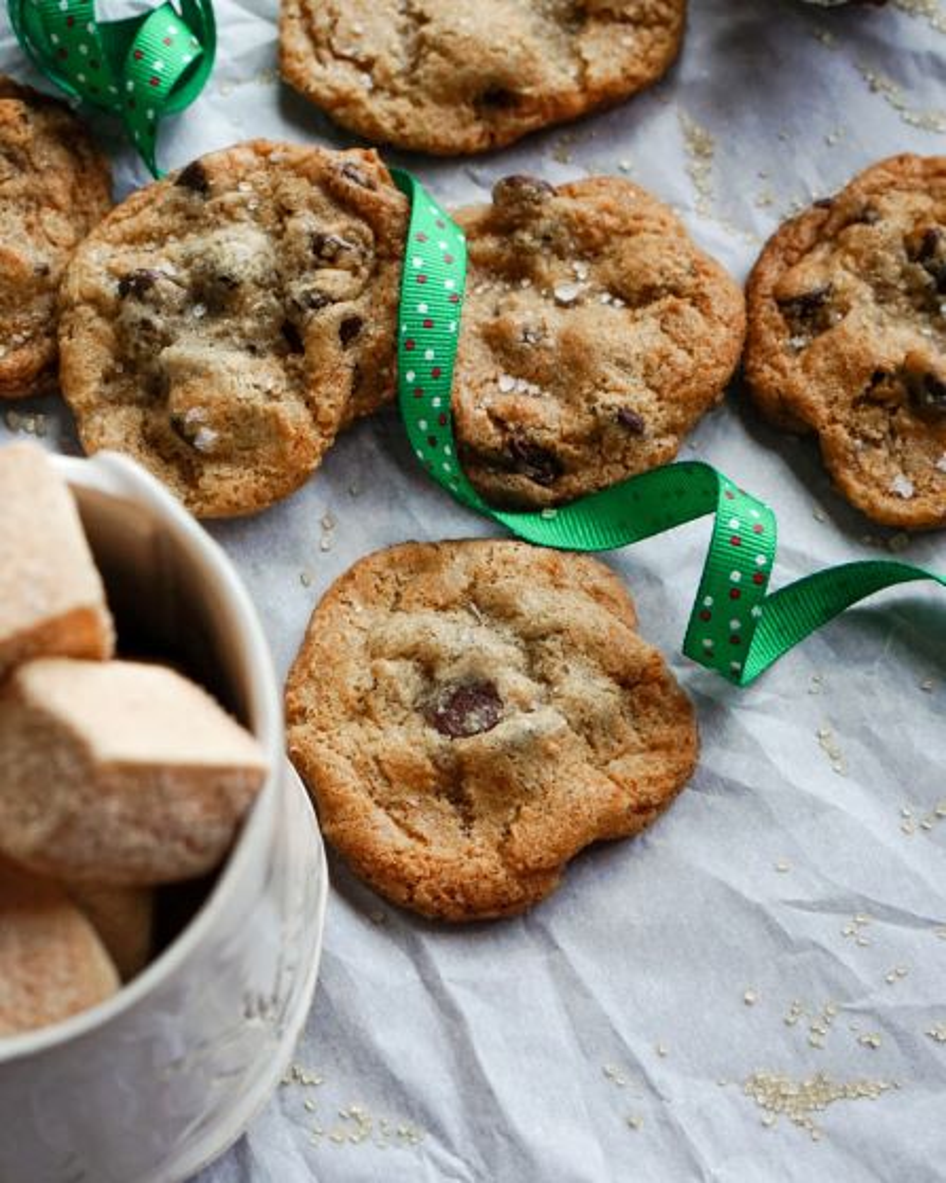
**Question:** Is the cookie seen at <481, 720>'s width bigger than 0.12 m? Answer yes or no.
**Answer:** no

